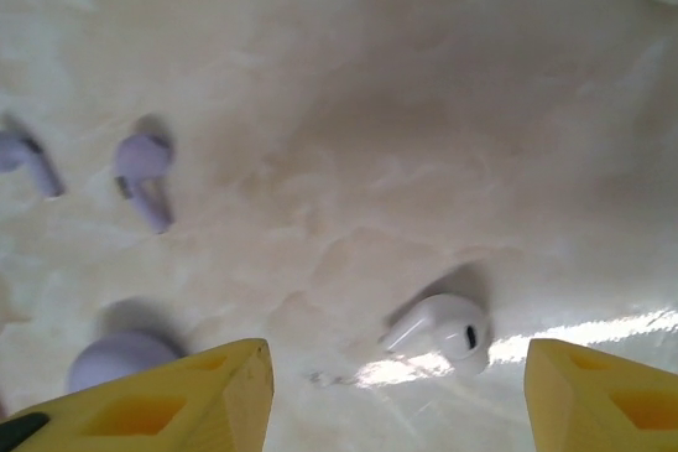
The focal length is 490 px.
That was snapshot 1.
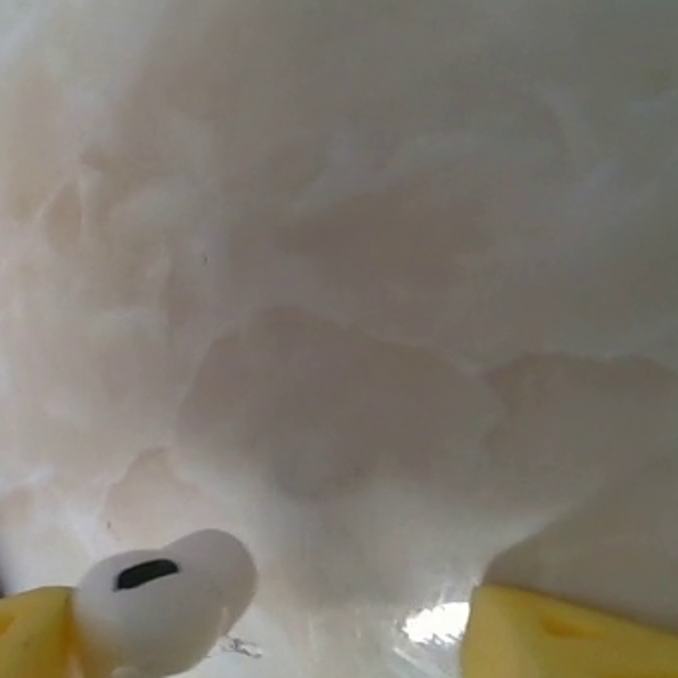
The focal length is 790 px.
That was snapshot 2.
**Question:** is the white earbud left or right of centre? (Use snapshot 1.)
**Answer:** right

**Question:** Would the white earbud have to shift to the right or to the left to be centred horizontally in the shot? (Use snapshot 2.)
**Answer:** right

